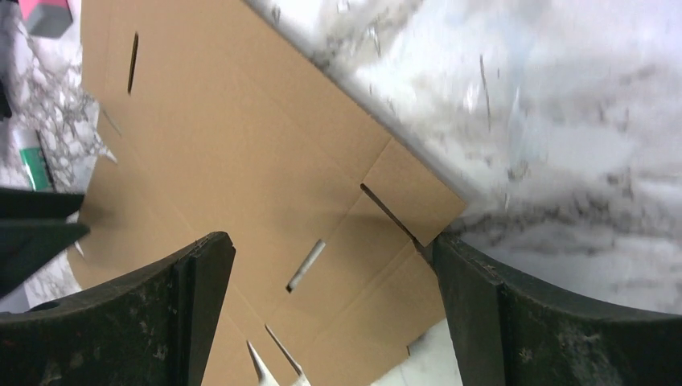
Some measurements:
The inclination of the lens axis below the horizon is 54 deg.
